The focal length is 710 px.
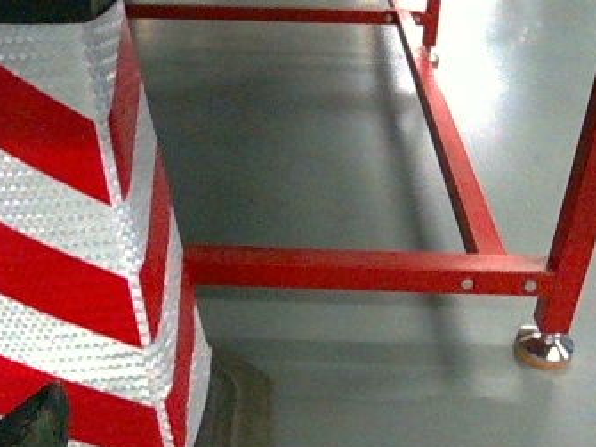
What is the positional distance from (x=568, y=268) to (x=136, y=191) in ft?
1.719

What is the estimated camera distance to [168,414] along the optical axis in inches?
25.76

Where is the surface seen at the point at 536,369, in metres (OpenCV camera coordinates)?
(0.288, 0.177, 0.860)

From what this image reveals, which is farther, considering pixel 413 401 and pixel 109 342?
pixel 413 401

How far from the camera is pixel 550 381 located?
84.8 centimetres

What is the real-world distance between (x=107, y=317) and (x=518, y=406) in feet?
1.639

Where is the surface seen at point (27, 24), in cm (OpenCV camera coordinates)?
(-18.6, -13.7, 49.3)

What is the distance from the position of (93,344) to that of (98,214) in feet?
0.383

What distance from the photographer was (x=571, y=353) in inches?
34.34

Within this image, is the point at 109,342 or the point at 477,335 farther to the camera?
the point at 477,335

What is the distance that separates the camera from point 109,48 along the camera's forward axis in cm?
53.3

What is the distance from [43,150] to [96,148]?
3.9 centimetres

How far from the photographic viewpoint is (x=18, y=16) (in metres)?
0.492

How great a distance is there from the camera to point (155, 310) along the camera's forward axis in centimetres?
61.2

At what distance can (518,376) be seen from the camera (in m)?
0.855

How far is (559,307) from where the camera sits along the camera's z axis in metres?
0.856

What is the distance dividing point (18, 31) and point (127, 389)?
301 millimetres

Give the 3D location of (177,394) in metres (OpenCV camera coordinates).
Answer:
(-0.114, 0.161, 0.668)

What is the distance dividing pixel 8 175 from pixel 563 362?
65.9 centimetres

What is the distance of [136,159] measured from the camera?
0.591 meters
